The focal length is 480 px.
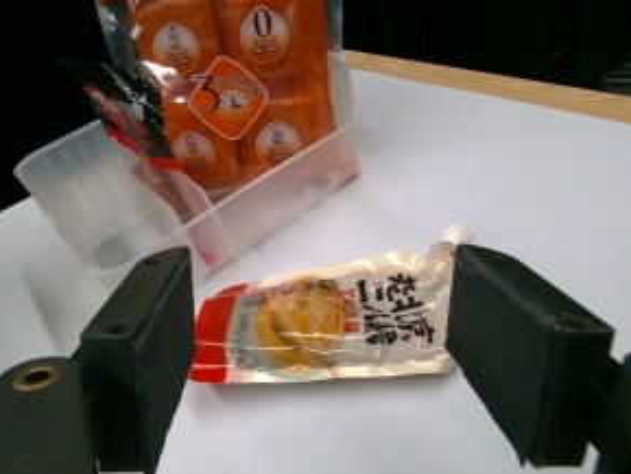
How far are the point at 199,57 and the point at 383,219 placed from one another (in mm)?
181

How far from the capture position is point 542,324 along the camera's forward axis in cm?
7.1

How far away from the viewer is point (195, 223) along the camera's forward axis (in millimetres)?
299

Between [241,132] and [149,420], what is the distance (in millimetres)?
317

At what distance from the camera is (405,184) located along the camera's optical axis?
368 mm

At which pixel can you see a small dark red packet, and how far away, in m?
(121,108), 0.296 m

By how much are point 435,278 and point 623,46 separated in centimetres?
192.6

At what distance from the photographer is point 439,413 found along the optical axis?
22.1 cm

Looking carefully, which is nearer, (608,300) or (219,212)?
(608,300)

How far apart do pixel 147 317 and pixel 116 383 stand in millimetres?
11

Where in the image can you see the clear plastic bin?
(149,217)

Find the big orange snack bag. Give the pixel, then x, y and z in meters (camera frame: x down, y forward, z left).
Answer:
(243, 75), at (-0.120, 0.352, 0.054)

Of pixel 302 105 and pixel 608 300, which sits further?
pixel 302 105

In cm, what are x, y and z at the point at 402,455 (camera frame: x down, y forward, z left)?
(9.6, 21.0, -3.8)

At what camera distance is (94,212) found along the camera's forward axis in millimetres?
389

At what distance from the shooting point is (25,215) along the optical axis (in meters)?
0.473

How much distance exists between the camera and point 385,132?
43.6 cm

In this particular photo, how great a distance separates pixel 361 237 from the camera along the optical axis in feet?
1.086

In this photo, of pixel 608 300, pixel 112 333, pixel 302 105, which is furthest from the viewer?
pixel 302 105

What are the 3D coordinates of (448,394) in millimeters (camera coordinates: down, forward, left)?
(74, 227, -62)
